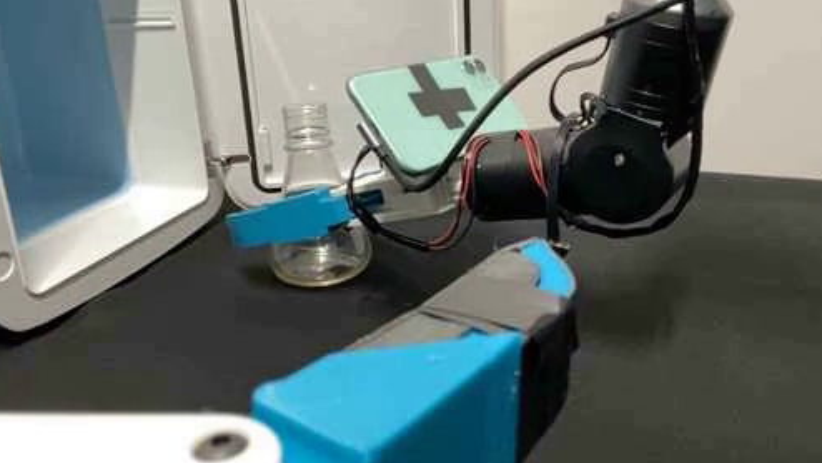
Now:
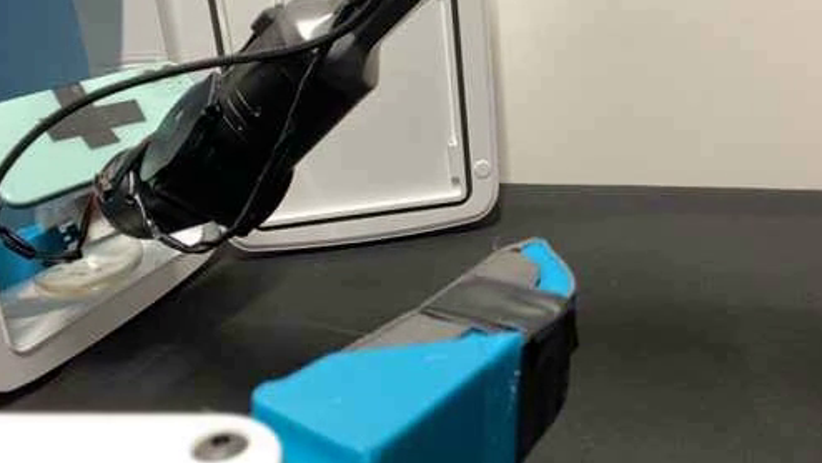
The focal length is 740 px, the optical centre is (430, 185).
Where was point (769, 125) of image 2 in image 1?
[762, 113]
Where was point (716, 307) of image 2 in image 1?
[705, 281]
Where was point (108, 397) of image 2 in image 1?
[121, 339]
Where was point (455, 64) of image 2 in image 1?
[463, 37]
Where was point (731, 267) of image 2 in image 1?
[720, 245]
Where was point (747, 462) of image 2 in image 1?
[732, 419]
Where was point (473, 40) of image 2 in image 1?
[482, 15]
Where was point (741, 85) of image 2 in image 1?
[737, 73]
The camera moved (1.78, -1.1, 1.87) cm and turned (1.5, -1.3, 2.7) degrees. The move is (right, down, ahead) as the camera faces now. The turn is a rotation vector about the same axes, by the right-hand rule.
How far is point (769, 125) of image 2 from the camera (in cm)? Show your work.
Same point in image 1: (762, 113)
Lens distortion: small
Without the rotation = (762, 113) rotated by (-1.5, 1.3, -2.7) degrees = (778, 116)
Disparity in x = 778 − 769 = 9 px, too small to triangulate
Depth by eye ≈ 72.9 cm
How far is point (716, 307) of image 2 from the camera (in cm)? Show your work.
Same point in image 1: (705, 281)
Lens distortion: small
Without the rotation = (705, 281) rotated by (-1.5, 1.3, -2.7) degrees = (730, 288)
Disparity in y = 288 − 307 = -19 px
Pixels from centre = 288 − 185 = 103 px
Depth = (focal length × move down − pixels from centre × move ahead) / disparity = (740 × (-1.1) − 103 × 1.87) / (-19) = (-814 − 192.61) / (-19) = -1006.61 / (-19) = 53.0 cm
